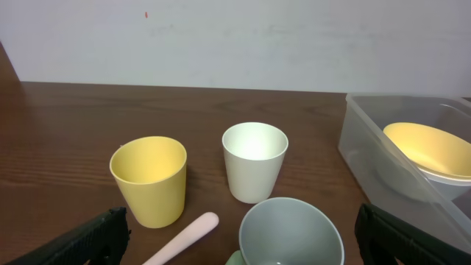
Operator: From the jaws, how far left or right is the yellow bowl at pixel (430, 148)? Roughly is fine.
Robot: 290 mm right or so.
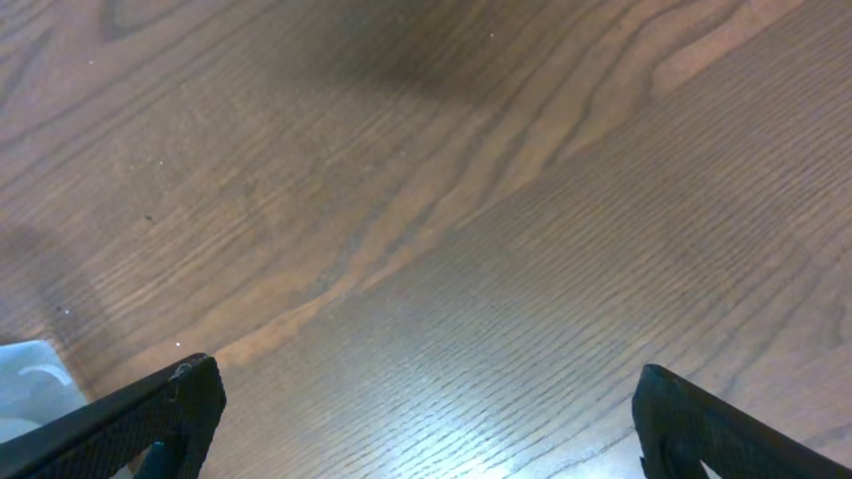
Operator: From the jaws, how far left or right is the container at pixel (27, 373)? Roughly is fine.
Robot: 287 mm left or so.
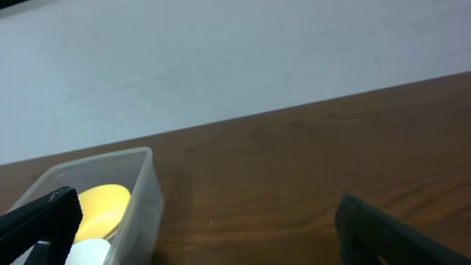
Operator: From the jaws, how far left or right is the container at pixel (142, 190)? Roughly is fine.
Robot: 80 mm left or so.
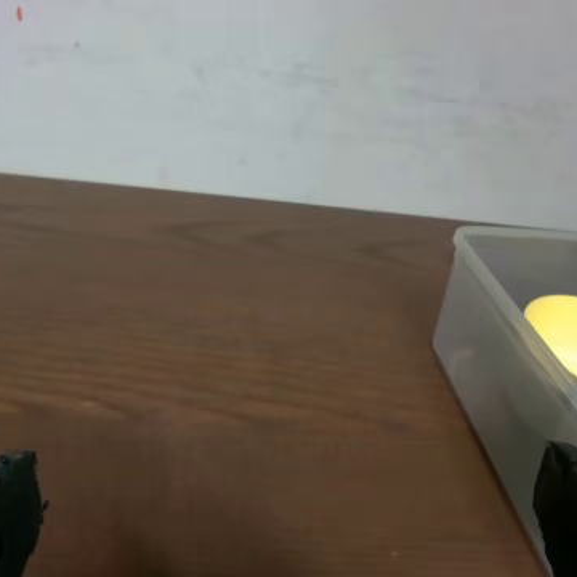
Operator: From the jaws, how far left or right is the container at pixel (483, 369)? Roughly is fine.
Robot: 129 mm right or so.
